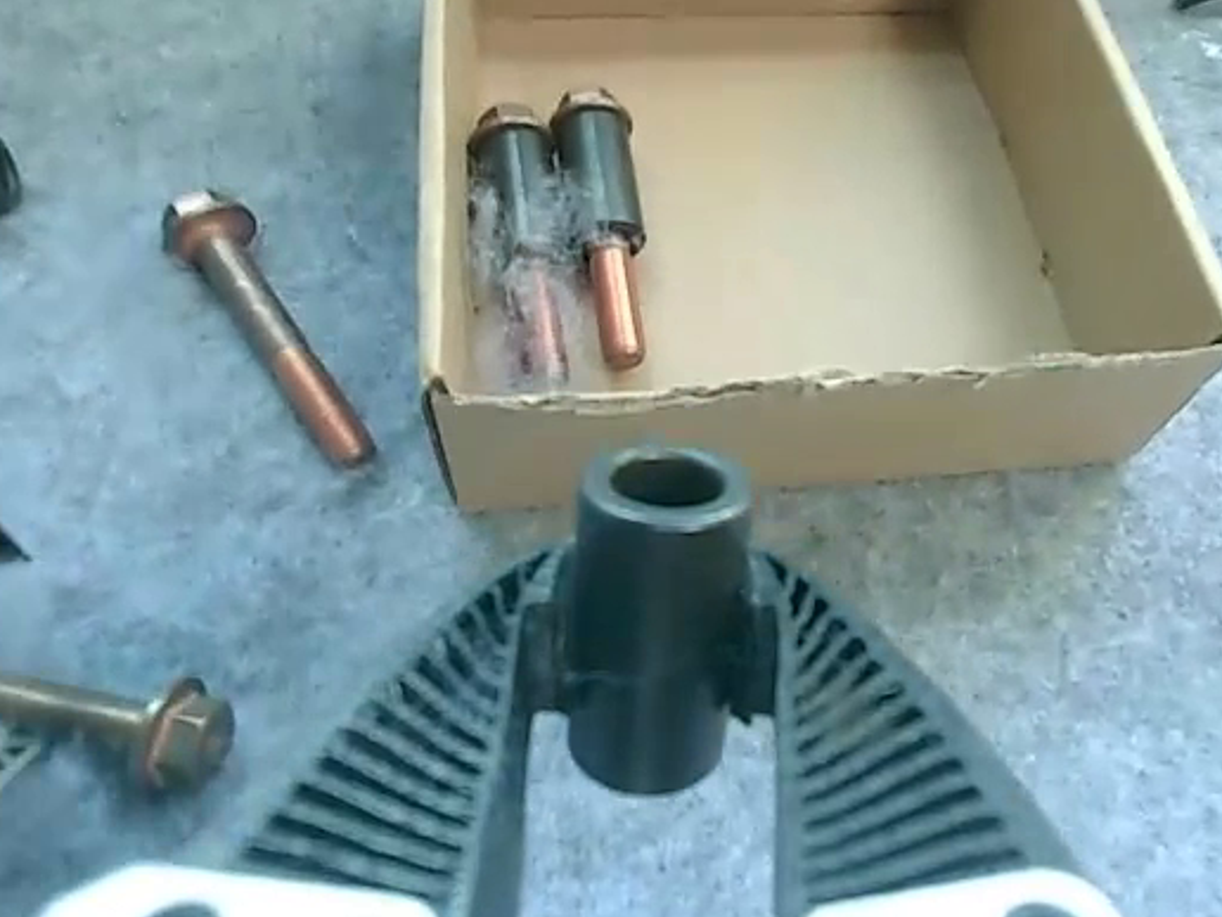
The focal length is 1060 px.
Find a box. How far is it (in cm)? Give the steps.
Pixel: (827, 406)
Endpoints: (417, 181), (1180, 181)
Size in the image = 1180 − 417 = 763 px
Physical size ≈ 15.4 cm
Distance from the camera = focal length × physical size ÷ size in the image = 1060 × 15.4 ÷ 763 = 21.4 cm
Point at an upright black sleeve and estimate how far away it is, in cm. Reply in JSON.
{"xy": [664, 515], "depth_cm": 10.9}
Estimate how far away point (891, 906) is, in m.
0.074
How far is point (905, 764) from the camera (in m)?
0.091
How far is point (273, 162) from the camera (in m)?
0.266
